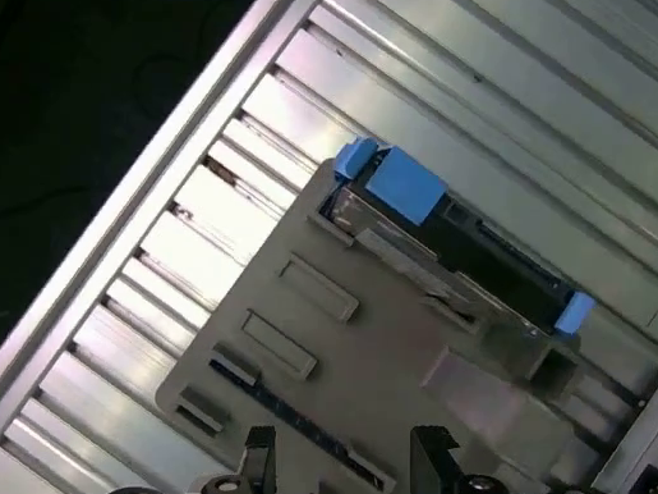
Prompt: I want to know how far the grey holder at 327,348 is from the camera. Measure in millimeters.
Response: 341

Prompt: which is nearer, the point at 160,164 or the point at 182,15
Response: point at 160,164

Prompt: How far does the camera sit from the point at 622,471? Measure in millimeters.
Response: 341

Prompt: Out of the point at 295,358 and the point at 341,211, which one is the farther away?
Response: point at 295,358

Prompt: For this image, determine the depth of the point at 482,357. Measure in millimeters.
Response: 346

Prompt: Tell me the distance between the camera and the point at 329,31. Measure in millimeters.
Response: 360

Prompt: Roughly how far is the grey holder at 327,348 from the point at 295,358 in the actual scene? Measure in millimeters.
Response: 23

